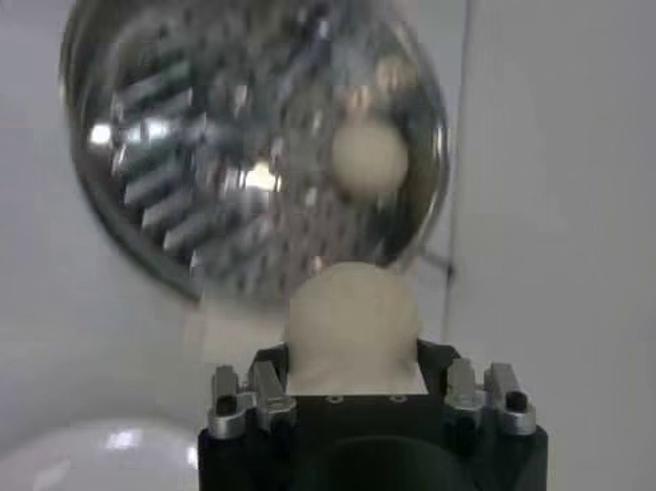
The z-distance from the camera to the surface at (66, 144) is 466 millimetres.
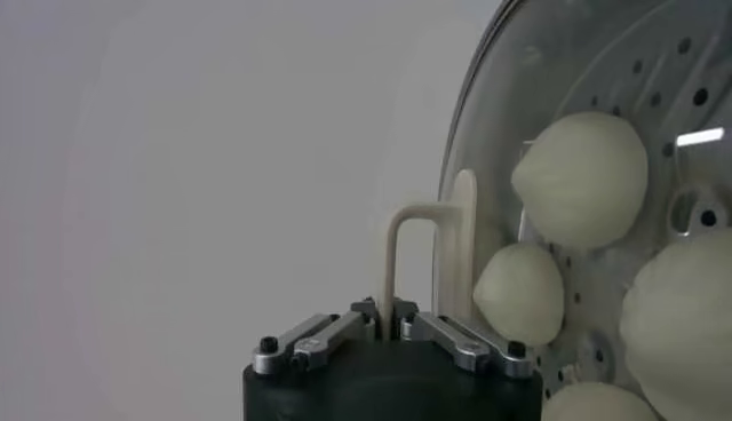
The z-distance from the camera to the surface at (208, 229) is 523 millimetres.
